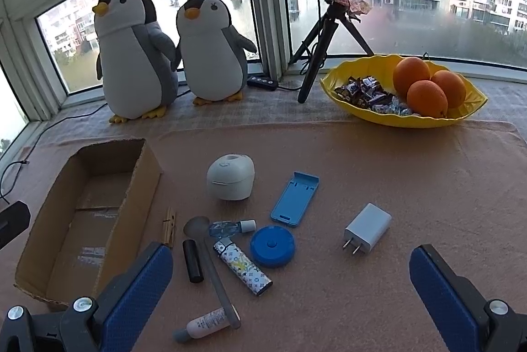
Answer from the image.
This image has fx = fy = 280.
The width across the white charger plug located at 367,228 works out to 37 millimetres.
The direct distance between the grey spoon located at 216,276 and the blue phone stand located at 295,199 works out to 136 millimetres.
